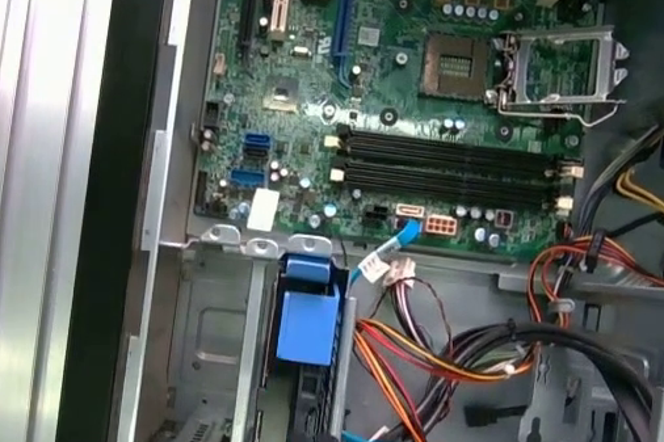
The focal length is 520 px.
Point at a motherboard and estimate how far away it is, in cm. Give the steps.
Position in the image: (399, 79)
Edges: (212, 57), (602, 103)
Size in the image = sqrt((602 - 212)**2 + (103 - 57)**2) = 393 px
True size ~ 24.5 cm
Depth = focal length * true size / size in the image = 520 * 24.5 / 393 = 32.4 cm
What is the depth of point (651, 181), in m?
0.339
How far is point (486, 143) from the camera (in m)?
0.335
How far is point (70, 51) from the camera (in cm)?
36.5
